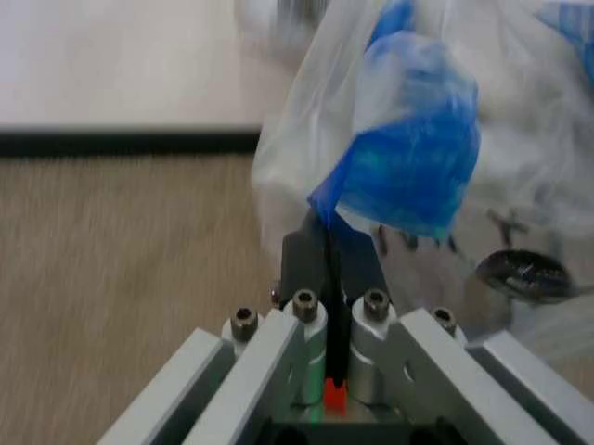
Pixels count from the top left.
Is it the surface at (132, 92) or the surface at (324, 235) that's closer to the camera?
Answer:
The surface at (324, 235)
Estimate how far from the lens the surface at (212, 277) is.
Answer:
47 centimetres
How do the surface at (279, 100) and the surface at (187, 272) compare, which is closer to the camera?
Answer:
The surface at (187, 272)
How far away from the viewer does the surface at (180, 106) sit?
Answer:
52 centimetres
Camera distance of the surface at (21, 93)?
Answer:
46 centimetres
